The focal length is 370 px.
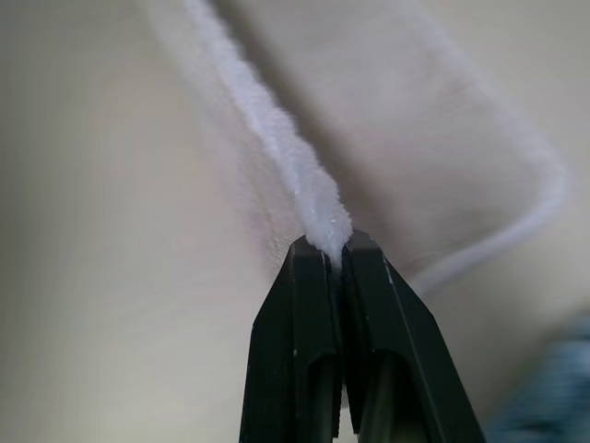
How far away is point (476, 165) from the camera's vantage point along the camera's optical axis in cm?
18.0

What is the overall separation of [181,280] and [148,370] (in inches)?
1.41

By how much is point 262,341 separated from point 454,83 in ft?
0.637

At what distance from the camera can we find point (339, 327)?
0.067m

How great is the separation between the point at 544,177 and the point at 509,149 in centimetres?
2.2

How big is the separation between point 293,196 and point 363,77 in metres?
0.136

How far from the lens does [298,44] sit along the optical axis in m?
0.205

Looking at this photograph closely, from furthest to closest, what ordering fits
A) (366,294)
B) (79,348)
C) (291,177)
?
(79,348), (291,177), (366,294)

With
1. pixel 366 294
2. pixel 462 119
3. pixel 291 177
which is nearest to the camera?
pixel 366 294

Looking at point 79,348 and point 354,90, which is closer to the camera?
point 79,348

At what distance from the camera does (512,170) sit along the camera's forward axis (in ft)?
0.593

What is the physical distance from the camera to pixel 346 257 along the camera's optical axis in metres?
0.076

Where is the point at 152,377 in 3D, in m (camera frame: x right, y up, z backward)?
(-0.052, -0.058, -0.135)

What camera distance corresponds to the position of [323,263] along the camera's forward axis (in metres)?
0.074

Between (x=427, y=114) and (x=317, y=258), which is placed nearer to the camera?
(x=317, y=258)

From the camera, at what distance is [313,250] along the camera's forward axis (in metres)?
0.079

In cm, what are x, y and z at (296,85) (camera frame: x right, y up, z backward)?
(0.3, 7.3, -19.4)

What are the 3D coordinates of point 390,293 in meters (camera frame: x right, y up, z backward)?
(0.018, -0.013, -0.067)

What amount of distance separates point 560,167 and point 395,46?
11.0cm

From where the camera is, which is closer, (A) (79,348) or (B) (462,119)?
(A) (79,348)

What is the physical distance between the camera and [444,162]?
0.180 meters

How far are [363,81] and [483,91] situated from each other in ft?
0.219

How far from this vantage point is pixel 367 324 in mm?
62
